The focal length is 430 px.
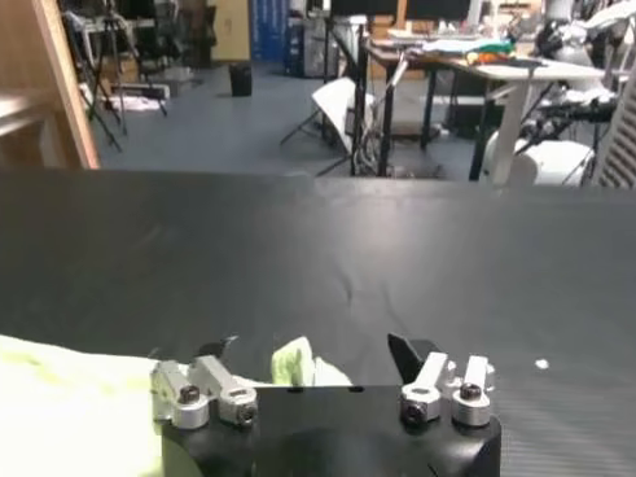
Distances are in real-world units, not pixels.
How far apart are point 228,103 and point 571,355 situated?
15.541 ft

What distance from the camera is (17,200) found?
1.523ft

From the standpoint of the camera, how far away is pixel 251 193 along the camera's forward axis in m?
0.489

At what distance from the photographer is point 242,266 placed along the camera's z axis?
0.359 meters

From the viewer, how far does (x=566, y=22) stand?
6.965 ft

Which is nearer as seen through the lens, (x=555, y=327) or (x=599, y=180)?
(x=555, y=327)

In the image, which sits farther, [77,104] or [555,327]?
[77,104]

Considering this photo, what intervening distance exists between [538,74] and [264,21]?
254.08 inches

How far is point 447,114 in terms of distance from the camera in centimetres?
376.0

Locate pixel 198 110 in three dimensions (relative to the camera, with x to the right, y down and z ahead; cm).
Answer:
(-122.1, -130.1, 430.7)

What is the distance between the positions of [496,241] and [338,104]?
2874mm

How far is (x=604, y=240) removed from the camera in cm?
41.1

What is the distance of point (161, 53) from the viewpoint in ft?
18.596

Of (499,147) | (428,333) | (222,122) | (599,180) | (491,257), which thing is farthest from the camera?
(222,122)

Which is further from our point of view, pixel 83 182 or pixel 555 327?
pixel 83 182

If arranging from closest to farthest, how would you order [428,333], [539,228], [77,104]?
1. [428,333]
2. [539,228]
3. [77,104]

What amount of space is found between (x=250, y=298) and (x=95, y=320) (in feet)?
0.366

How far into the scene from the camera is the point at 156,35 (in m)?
5.622

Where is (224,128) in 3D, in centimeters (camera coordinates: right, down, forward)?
(-82.8, -96.5, 374.0)

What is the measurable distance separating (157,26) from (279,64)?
2.062 metres

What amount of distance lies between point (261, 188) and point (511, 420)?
0.354 meters

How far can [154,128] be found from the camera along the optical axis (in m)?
3.715

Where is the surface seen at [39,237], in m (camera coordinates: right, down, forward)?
(-0.268, -0.001, 0.394)
